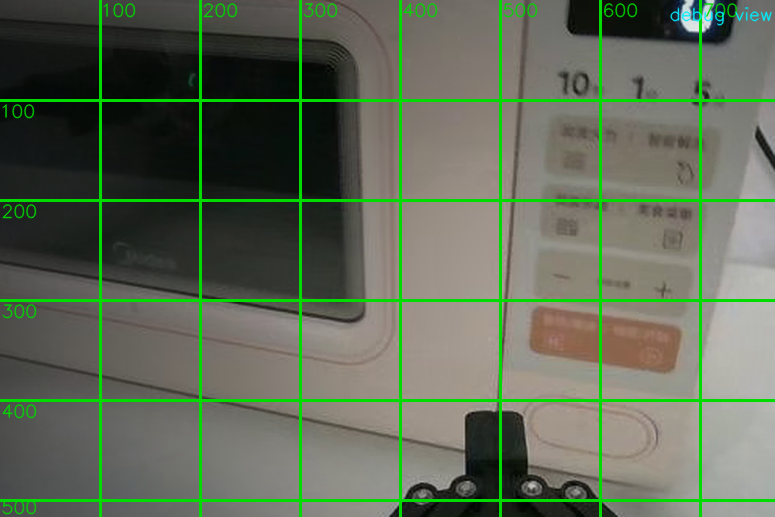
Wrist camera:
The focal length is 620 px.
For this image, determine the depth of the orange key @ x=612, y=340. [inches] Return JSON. {"answer_in": 9.8}
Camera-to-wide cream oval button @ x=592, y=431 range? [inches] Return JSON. {"answer_in": 10.6}
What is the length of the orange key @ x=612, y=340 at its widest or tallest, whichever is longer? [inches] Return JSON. {"answer_in": 2.3}
